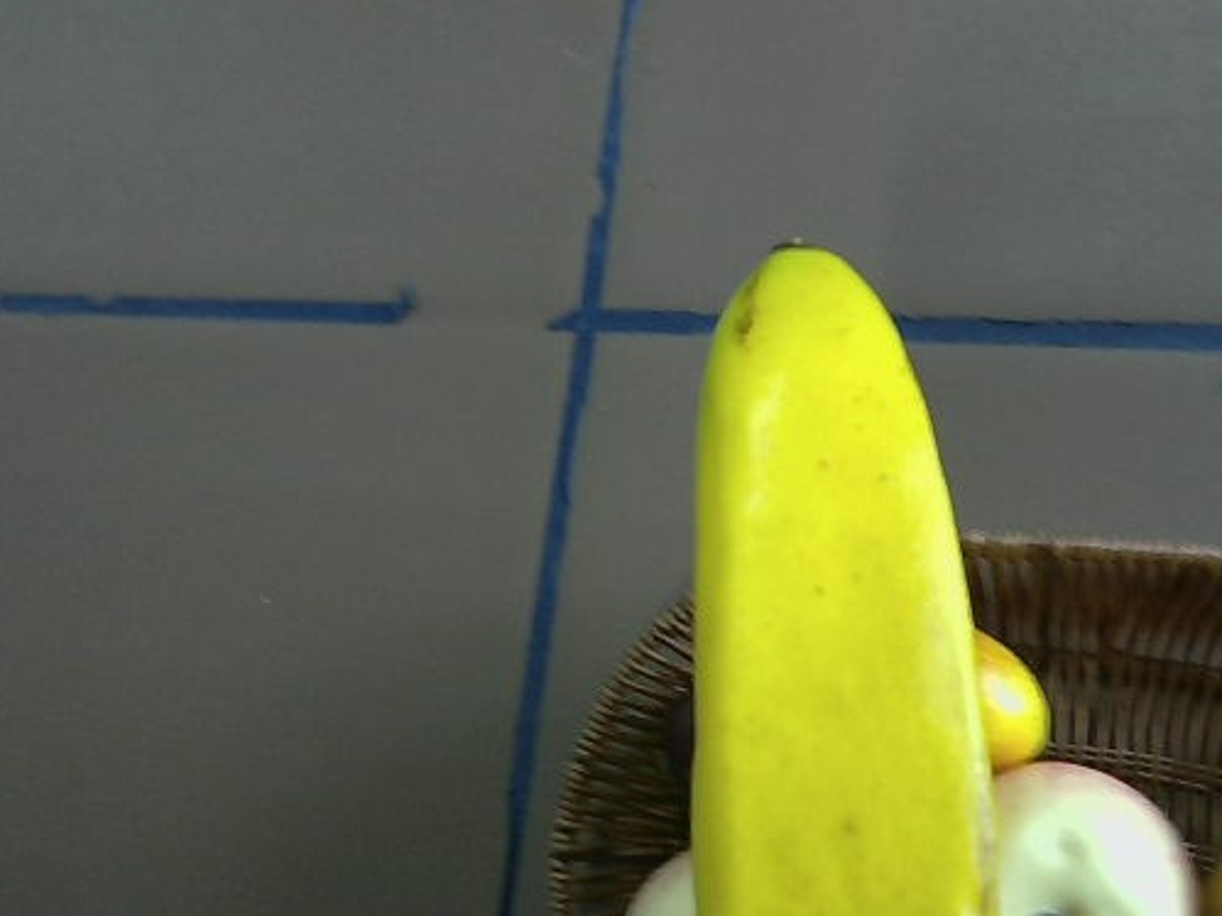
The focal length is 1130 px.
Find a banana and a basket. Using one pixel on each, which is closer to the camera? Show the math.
Banana: pixel (841, 780), depth ≈ 11.8 cm
Basket: pixel (1196, 669), depth ≈ 36.5 cm
Depths: 11.8 < 36.5
Answer: banana
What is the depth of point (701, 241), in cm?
45.6
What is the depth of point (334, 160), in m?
0.521
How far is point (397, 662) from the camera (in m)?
0.472
